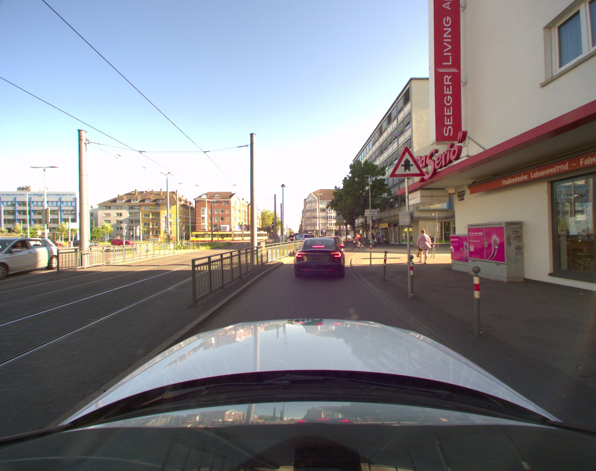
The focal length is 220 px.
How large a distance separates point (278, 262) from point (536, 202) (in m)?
9.61

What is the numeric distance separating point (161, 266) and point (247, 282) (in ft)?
20.6

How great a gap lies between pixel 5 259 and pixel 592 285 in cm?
1779

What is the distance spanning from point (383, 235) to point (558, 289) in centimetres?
2751

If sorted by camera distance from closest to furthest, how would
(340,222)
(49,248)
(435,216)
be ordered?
(49,248)
(435,216)
(340,222)

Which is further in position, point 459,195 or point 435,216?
point 435,216

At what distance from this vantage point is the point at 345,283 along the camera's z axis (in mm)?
7139

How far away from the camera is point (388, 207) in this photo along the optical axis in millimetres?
33799

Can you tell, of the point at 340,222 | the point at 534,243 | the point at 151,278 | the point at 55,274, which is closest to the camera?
the point at 534,243

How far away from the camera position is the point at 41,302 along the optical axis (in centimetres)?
492

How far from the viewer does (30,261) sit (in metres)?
9.38

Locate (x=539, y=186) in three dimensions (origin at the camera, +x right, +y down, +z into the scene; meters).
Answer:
(6.32, -1.25, 5.94)

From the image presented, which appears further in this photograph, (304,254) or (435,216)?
(435,216)

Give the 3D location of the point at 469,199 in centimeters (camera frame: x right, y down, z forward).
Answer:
(625, -126, 833)

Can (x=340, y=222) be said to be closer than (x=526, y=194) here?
No

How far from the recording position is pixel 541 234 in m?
5.89

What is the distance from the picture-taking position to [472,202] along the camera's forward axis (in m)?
8.20

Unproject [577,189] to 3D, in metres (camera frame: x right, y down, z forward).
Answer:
(10.68, -1.70, 8.64)

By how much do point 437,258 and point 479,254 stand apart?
6.14 m

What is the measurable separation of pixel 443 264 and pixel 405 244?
19744mm

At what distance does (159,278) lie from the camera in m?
7.71

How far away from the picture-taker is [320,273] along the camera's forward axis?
746cm

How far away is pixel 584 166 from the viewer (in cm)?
498
